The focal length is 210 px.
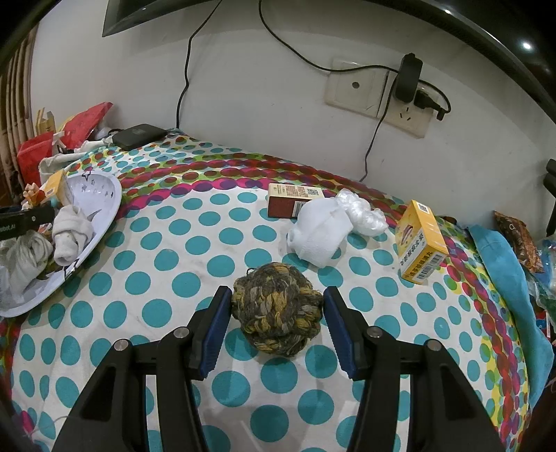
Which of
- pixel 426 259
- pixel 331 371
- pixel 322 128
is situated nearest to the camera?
pixel 331 371

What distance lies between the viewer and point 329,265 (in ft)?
0.643

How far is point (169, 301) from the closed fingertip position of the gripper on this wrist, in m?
0.087

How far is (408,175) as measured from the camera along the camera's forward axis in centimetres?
30.4

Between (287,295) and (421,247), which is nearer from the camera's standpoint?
(287,295)

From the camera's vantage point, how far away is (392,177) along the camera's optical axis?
1.051ft

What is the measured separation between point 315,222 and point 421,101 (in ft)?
0.844

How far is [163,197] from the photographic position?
240 mm

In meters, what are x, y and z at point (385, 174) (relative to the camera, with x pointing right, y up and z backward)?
(0.184, 0.106, -0.322)

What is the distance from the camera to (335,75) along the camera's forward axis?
25.1cm

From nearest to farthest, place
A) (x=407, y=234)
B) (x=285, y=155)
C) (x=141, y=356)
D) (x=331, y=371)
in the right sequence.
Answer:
(x=141, y=356) → (x=331, y=371) → (x=407, y=234) → (x=285, y=155)

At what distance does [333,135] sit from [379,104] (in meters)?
0.095

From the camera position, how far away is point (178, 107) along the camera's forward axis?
0.369 m

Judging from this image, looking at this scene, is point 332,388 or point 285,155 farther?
point 285,155

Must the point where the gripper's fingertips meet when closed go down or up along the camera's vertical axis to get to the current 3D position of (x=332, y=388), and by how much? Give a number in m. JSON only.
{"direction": "down", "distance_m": 0.064}

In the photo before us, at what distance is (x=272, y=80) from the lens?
288 millimetres

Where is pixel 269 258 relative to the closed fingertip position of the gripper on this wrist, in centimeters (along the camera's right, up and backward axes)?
(-0.9, 1.6, -6.3)

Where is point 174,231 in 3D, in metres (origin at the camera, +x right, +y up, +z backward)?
(-0.105, 0.005, -0.202)

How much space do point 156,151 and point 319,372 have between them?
433mm

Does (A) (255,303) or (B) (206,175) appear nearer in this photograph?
(A) (255,303)

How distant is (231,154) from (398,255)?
31.0 centimetres

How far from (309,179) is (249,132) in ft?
0.497

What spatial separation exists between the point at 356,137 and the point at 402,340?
297 millimetres

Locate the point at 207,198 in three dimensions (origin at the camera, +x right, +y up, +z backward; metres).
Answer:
(-0.086, 0.047, -0.252)

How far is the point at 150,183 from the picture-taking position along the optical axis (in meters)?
0.262

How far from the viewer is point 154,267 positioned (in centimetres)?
16.4

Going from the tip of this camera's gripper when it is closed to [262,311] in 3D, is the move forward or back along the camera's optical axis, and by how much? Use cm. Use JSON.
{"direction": "back", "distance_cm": 3.2}
